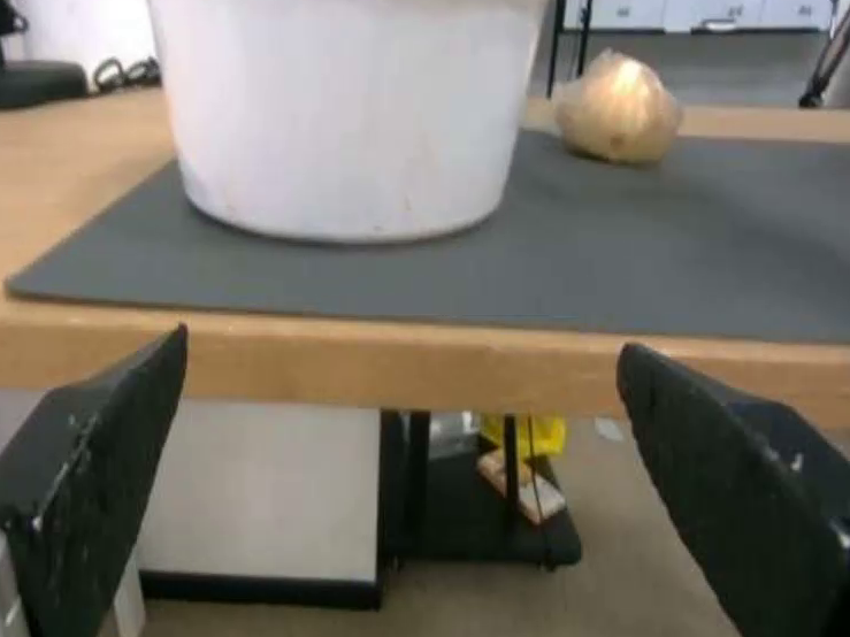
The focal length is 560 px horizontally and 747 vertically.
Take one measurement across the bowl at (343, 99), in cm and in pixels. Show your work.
True size ≈ 19.1 cm
Edge pixels: (166, 95), (526, 104)
Apparent size = √((526 - 166)² + (104 - 95)²) = 360 px
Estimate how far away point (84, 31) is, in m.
0.82
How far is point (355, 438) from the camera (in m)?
1.03
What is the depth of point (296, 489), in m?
1.06
